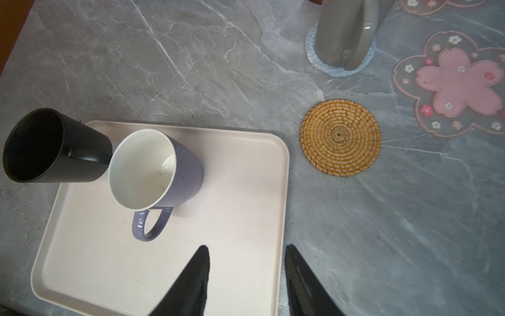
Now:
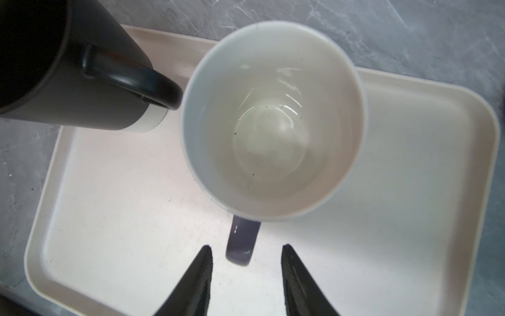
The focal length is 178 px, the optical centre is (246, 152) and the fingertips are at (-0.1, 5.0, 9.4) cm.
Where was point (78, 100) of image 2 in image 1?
[67, 169]
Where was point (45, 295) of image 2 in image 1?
[44, 298]
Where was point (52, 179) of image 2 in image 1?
[52, 219]
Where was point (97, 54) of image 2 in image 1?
[75, 149]
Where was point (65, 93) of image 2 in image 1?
[61, 167]
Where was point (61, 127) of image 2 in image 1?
[60, 184]
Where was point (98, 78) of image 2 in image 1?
[76, 159]
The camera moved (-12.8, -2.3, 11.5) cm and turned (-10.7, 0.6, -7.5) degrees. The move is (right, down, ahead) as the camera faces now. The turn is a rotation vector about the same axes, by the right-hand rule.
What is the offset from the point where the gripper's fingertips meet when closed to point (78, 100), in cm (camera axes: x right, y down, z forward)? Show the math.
Same point in image 1: (67, 169)
Lens distortion: small, but non-square pixels can throw off triangulation
Estimated depth ≈ 9.8 cm
Right of the camera ≈ -9.3 cm
Down from the camera ≈ -2.7 cm
Offset = (right, down, depth) - fingertips = (-9.3, -2.7, 9.8) - (-0.1, 5.0, 9.4) = (-9.2, -7.7, 0.4) cm
Between the fingers? no
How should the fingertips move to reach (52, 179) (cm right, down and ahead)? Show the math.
Same point in image 1: (52, 219)
Lens distortion: small, but non-square pixels can throw off triangulation
Estimated depth ≈ 19.0 cm
Right of the camera ≈ -20.8 cm
Down from the camera ≈ 2.7 cm
Offset = (right, down, depth) - fingertips = (-20.8, 2.7, 19.0) - (-0.1, 5.0, 9.4) = (-20.7, -2.3, 9.6) cm
Between the fingers? no
